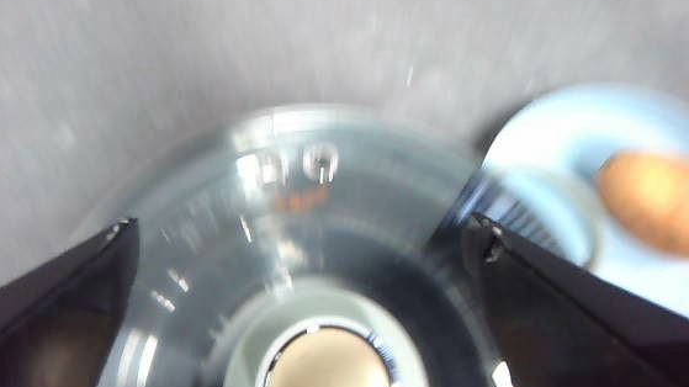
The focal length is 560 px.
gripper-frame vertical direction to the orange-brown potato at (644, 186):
down
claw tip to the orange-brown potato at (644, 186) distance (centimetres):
30.5
